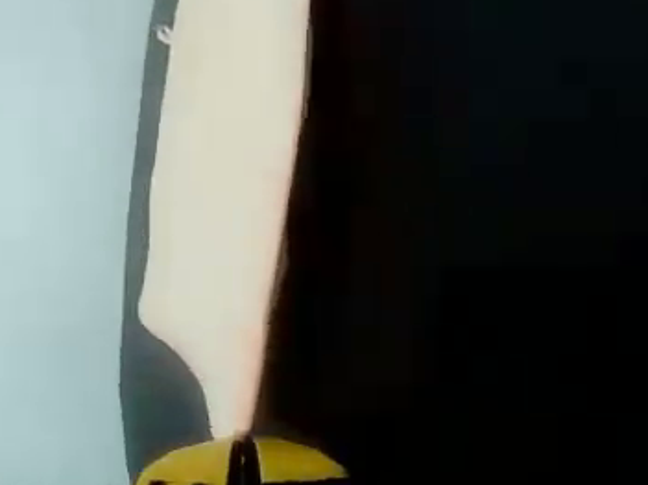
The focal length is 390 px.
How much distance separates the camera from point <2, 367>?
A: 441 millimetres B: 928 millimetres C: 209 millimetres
A
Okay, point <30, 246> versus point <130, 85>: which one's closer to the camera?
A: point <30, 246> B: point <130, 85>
A
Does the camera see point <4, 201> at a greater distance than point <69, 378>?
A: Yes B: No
B
